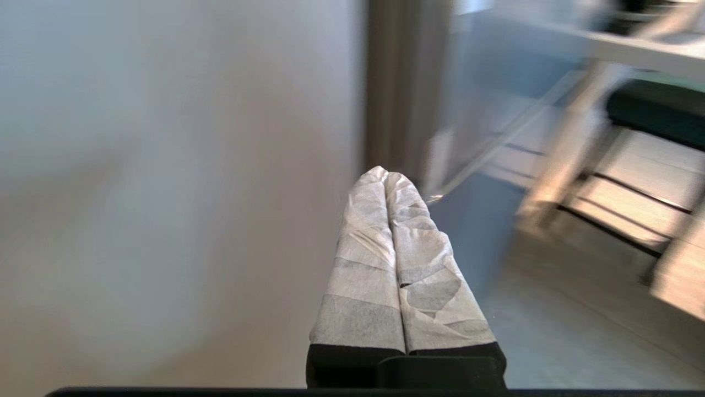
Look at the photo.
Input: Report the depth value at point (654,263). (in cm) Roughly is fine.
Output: approx. 130 centimetres
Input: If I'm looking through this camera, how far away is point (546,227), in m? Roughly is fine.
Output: approx. 1.43 metres
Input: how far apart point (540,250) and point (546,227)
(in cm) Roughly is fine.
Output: approx. 13 centimetres
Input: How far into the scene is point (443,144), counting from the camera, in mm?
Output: approx. 429 millimetres
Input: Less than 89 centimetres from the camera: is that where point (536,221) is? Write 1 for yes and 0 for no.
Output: 0
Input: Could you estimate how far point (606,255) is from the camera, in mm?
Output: approx. 1332 millimetres
